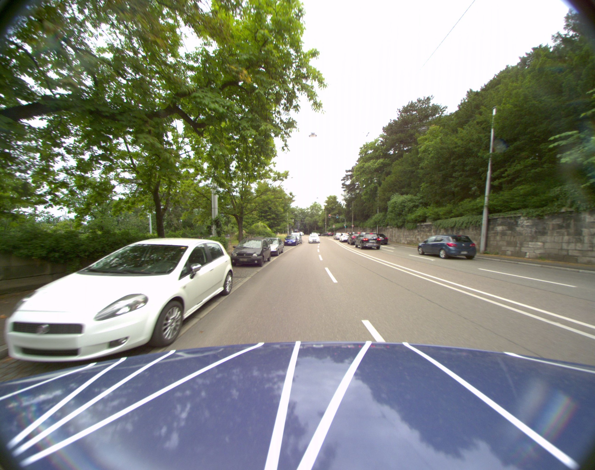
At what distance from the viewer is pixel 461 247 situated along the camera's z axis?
36.8ft

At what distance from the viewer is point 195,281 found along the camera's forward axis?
3.85m

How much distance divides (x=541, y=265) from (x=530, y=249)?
1870 mm

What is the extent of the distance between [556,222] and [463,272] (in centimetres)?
599

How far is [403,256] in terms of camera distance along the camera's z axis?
14726 mm

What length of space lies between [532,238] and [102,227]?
143ft

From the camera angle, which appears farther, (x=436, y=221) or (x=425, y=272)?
(x=436, y=221)

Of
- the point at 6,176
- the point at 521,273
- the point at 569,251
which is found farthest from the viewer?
the point at 569,251

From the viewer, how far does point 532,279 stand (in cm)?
736

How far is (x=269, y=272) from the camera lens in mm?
9563

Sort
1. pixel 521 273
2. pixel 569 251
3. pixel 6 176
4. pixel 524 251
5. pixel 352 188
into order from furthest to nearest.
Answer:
pixel 352 188 > pixel 524 251 > pixel 569 251 > pixel 521 273 > pixel 6 176

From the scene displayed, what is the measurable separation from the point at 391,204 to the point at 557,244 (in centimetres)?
2016

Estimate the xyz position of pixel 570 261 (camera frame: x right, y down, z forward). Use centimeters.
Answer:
(1212, 108, 932)

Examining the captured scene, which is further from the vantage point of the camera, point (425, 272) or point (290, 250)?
point (290, 250)

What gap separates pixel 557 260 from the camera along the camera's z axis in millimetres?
9799

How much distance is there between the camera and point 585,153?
781 cm

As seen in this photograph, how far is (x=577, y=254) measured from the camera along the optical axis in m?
9.11

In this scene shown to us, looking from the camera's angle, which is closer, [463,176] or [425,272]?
[425,272]

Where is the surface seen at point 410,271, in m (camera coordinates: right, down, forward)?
(4.80, 1.48, 8.97)

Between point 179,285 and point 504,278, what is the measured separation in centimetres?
1017

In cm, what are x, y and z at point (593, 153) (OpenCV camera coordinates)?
(1080, -307, 766)

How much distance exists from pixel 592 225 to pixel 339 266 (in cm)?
1047

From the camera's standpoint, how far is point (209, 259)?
4667 millimetres
